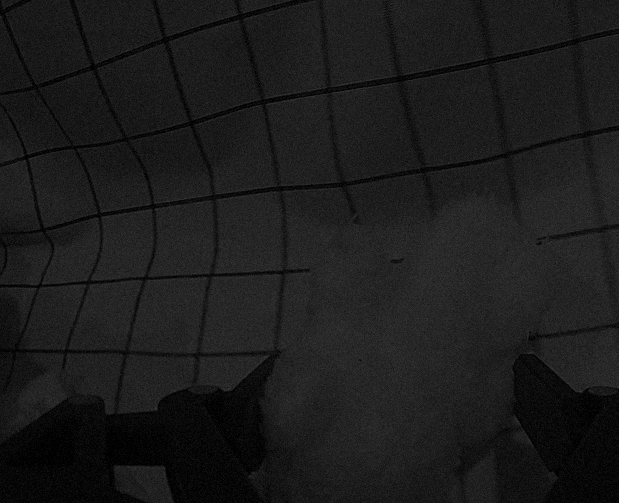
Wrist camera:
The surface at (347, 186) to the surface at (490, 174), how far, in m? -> 0.058
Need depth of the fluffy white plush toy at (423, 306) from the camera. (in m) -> 0.120
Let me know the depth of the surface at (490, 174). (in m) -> 0.201
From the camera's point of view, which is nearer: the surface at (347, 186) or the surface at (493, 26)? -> surface at (493, 26)
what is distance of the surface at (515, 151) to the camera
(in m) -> 0.194
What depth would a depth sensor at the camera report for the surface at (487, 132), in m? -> 0.193
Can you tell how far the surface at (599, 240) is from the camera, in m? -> 0.193
